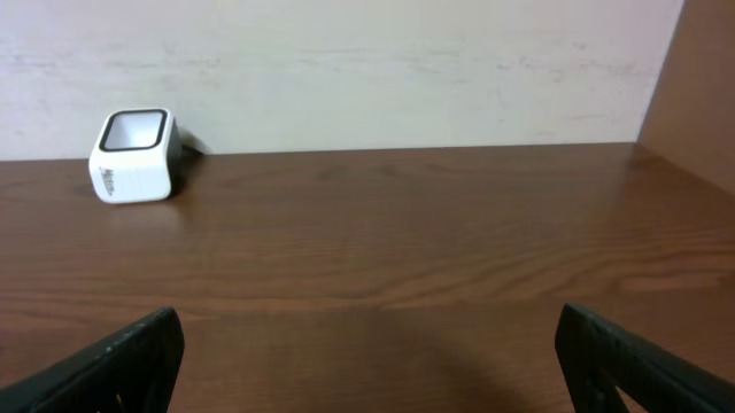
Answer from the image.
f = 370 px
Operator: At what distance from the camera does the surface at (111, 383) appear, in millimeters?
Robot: It's roughly 68 mm from the lens.
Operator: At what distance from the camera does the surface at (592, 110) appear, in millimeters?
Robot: It's roughly 576 mm from the lens.
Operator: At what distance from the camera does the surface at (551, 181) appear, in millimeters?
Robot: It's roughly 490 mm from the lens.
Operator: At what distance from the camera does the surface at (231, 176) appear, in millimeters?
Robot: It's roughly 513 mm from the lens.
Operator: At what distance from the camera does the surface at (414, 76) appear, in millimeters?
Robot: It's roughly 537 mm from the lens.
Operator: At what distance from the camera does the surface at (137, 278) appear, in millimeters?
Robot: It's roughly 339 mm from the lens.
